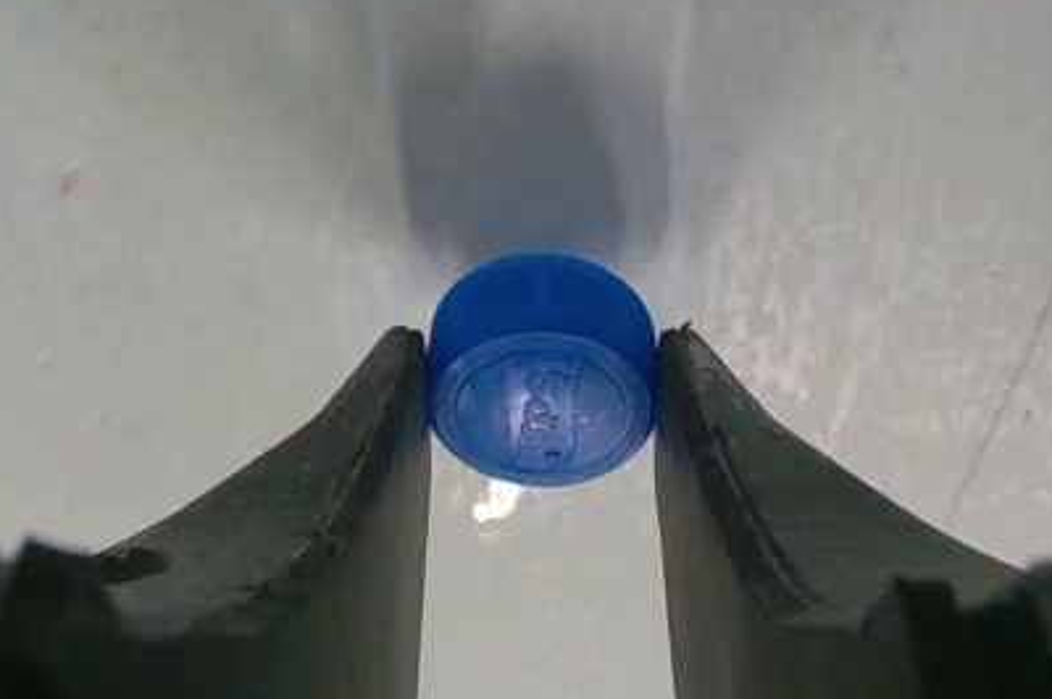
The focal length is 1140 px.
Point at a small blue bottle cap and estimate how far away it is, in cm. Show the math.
Position in the image: (545, 337)
Endpoints: (427, 370), (656, 370)
Size in the image = 656 - 427 = 229 px
Actual size ≈ 2.7 cm
Distance = focal length × actual size / size in the image = 1140 × 2.7 / 229 = 13.4 cm
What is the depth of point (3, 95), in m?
0.142
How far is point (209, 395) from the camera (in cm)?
17.2
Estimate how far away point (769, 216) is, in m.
0.151
